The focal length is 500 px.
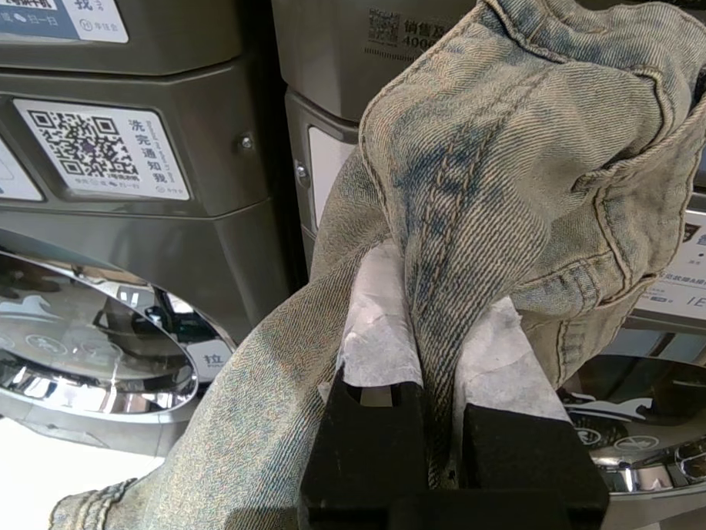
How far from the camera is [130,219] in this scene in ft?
1.43

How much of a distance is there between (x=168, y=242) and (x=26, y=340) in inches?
15.14

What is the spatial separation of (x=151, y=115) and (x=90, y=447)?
1.07 meters

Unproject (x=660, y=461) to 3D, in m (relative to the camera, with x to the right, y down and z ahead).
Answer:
(0.419, 0.268, 0.648)

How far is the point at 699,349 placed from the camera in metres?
0.41

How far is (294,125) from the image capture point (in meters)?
0.33

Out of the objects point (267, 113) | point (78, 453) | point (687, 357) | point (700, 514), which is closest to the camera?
point (267, 113)

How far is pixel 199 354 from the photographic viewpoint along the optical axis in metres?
0.65

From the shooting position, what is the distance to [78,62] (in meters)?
0.31

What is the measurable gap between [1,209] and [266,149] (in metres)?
0.24

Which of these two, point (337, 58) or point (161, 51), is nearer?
point (337, 58)

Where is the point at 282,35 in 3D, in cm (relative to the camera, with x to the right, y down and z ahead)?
(-3.9, -12.7, 28.0)

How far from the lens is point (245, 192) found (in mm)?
417

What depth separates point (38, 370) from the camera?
2.502ft

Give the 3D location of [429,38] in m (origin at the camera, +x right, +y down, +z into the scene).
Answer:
(0.037, -0.107, 0.235)

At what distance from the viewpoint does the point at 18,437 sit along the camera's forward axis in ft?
3.84

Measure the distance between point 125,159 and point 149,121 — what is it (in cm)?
4.8

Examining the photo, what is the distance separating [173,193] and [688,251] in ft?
1.21

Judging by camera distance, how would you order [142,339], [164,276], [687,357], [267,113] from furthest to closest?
[142,339] → [164,276] → [687,357] → [267,113]

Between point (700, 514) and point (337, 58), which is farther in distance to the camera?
point (700, 514)

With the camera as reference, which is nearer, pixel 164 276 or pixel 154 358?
pixel 164 276

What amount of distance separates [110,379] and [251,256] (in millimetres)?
433

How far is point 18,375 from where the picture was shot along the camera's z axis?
2.556ft
